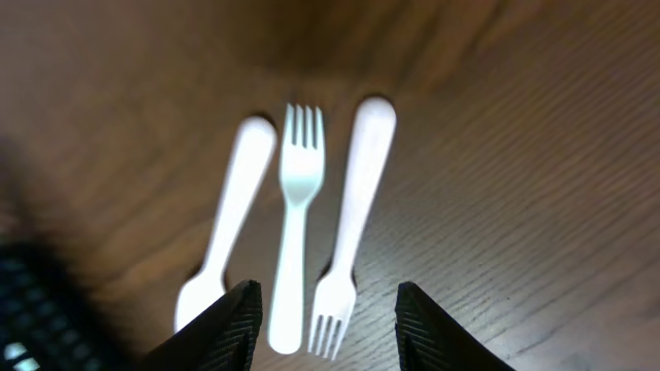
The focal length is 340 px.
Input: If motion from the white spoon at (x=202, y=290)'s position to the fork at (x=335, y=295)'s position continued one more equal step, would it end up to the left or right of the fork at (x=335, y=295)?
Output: Right.
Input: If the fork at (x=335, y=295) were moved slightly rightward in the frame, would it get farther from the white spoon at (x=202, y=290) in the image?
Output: Yes.
